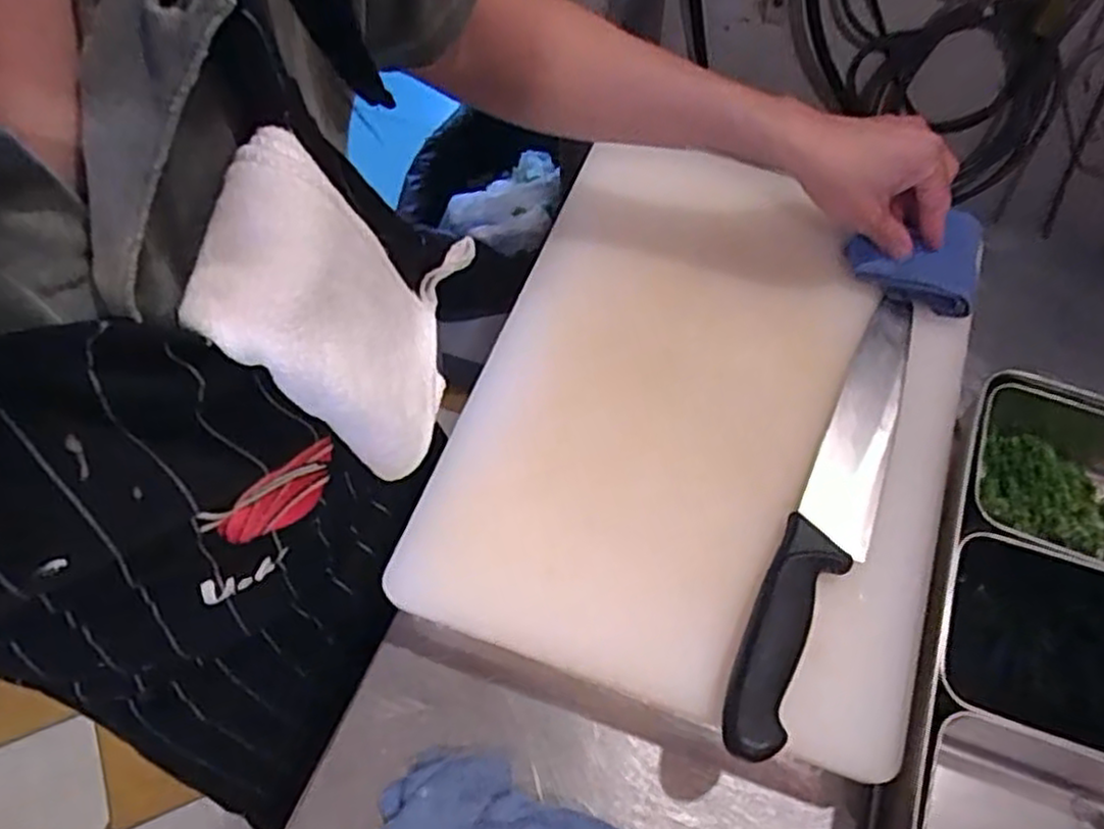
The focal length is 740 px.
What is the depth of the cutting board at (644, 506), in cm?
48.5
